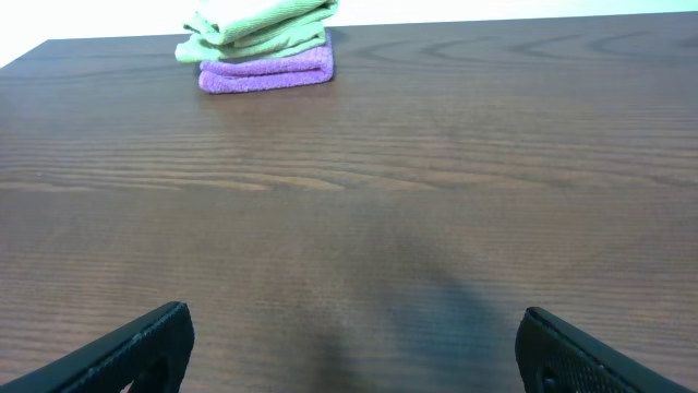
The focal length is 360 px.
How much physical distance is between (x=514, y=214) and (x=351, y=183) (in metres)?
0.125

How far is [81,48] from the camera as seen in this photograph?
54.4cm

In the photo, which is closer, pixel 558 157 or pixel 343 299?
pixel 343 299

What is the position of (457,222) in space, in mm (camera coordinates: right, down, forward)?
(76, 18, 255)

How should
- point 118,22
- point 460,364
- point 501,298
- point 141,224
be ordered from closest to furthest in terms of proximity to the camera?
point 460,364 → point 501,298 → point 141,224 → point 118,22

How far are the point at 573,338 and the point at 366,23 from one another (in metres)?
0.552

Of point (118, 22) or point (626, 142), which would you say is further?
point (118, 22)

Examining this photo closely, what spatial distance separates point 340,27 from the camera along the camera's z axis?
0.532 m

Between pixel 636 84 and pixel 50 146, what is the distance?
61.1cm

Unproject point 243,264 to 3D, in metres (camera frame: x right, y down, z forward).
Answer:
(-0.074, 0.046, 0.241)

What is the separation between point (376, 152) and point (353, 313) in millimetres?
154

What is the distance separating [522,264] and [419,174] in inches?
4.19

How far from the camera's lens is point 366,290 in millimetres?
222

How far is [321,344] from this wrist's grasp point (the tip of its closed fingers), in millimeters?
117

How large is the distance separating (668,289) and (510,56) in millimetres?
320

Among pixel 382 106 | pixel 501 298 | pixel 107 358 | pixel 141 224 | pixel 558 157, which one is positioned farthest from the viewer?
pixel 382 106

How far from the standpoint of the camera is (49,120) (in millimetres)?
395

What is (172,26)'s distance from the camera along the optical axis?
56.4 centimetres

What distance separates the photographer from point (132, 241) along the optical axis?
0.262 m

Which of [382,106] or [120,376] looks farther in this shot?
[382,106]

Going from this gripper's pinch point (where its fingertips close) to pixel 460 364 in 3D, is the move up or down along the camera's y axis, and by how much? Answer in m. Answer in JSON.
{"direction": "down", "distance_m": 0.055}

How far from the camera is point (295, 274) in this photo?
0.234m

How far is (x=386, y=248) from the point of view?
9.57 inches

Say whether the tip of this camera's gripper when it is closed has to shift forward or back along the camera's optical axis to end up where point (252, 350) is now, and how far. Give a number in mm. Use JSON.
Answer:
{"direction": "forward", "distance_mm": 104}

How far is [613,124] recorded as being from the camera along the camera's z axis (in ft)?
1.057

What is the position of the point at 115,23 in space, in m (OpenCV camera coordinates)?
(-0.383, -0.281, 0.566)

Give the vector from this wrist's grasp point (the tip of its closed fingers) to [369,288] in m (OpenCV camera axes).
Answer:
(0.012, 0.023, 0.127)
